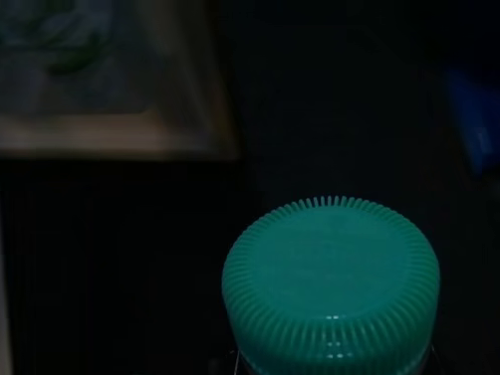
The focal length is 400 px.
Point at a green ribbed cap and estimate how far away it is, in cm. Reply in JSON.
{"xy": [332, 278], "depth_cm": 6.4}
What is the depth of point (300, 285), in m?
0.064
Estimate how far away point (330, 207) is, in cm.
7.7
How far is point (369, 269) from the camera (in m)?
0.065
